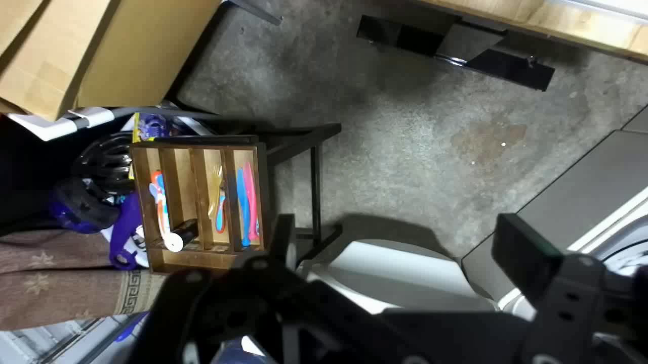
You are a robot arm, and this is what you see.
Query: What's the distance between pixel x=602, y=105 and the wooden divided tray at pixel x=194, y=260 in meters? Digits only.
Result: 1.42
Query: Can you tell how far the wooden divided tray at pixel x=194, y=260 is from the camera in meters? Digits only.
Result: 0.87
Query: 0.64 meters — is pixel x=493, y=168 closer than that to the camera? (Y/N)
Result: N
